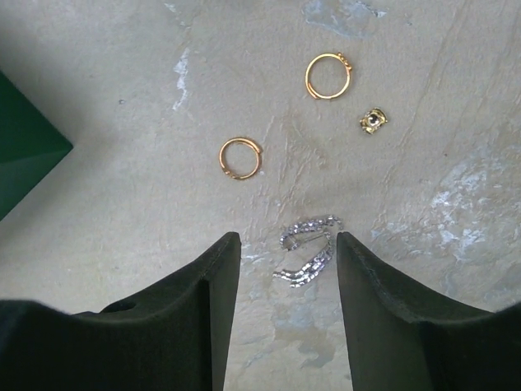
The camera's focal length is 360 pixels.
(1) how far left or right do the fingers have to go to be in line with the green box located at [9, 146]
Solution: Left 12.2 cm
(2) Would a 7 cm advance of the TCP along its approach vector fall short of the green box?
Solution: No
